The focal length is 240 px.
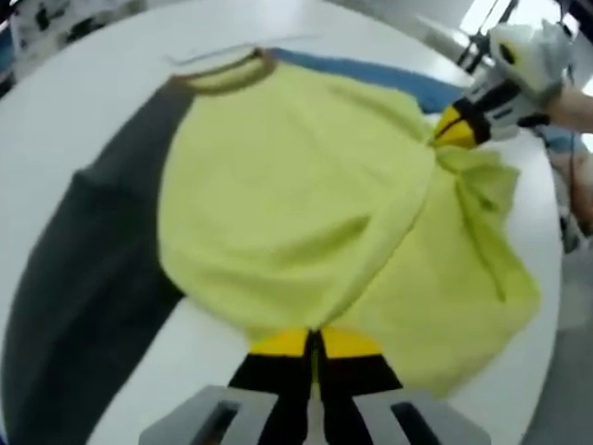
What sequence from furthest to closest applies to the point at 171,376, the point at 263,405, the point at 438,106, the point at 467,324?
the point at 438,106
the point at 467,324
the point at 171,376
the point at 263,405

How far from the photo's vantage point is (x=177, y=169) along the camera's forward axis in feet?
0.516

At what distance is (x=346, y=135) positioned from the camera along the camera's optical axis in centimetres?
20.3

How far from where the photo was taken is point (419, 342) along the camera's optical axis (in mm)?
114

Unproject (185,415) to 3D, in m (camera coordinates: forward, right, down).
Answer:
(0.045, -0.031, 0.051)

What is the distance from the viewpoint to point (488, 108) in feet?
0.558

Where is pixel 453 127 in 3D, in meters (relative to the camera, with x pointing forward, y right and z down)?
(0.200, 0.161, -0.099)

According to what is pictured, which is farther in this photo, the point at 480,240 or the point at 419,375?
the point at 480,240

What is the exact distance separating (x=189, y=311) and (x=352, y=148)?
0.171 metres

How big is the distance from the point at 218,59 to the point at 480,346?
0.404 m

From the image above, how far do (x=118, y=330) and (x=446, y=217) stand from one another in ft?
0.806

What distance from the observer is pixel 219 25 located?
33.5 centimetres

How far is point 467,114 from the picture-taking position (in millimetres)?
186

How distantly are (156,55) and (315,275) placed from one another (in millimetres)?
375

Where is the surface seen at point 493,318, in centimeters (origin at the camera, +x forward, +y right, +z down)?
(13.0, 14.9, 7.3)

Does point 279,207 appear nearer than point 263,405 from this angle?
No

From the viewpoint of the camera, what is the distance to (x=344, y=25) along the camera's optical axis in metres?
0.446

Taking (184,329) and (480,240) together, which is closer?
(184,329)

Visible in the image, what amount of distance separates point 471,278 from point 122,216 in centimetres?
25.8

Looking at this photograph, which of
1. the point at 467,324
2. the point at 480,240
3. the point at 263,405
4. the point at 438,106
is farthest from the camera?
the point at 438,106

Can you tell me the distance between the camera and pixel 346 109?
0.225 meters

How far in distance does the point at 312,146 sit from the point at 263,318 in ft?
0.438

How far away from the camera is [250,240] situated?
0.137m
